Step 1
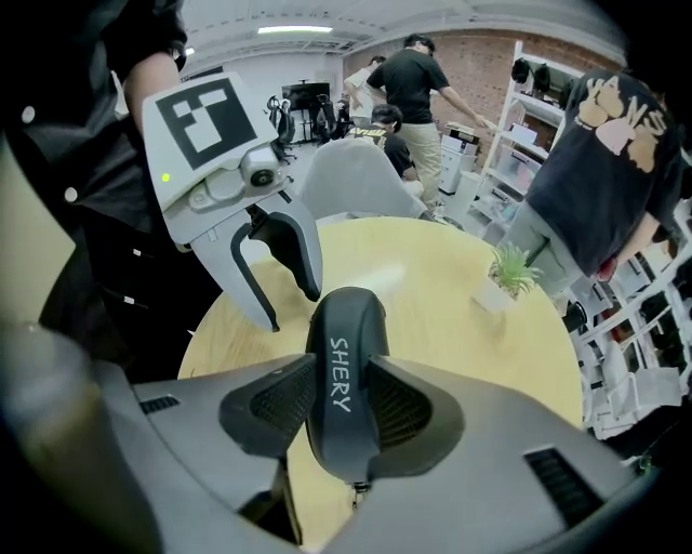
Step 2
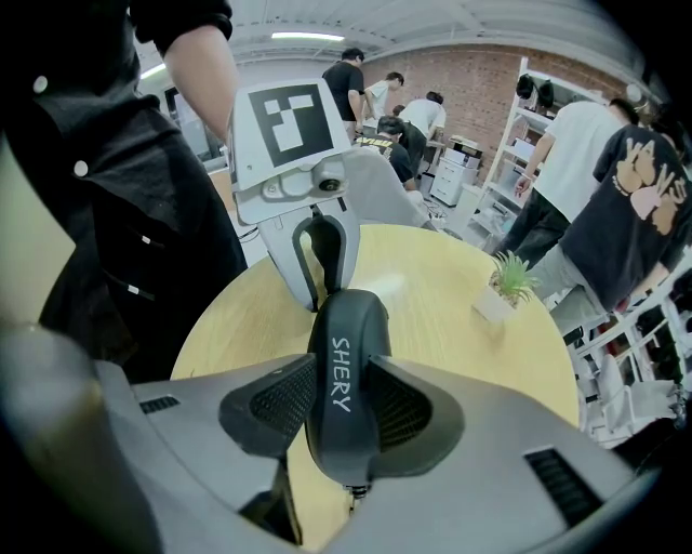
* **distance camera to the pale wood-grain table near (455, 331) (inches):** 6.8
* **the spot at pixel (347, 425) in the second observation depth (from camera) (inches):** 3.5
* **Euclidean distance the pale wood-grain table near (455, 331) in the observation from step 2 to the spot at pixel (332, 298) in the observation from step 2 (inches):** 6.2
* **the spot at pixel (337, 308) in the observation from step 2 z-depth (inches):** 5.2
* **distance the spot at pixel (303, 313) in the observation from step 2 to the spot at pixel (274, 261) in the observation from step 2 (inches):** 3.1
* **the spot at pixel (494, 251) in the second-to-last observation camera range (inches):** 9.3
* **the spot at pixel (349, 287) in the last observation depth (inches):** 8.5
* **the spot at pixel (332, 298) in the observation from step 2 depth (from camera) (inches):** 5.7
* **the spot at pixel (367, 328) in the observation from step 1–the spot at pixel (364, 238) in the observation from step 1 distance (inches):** 7.0
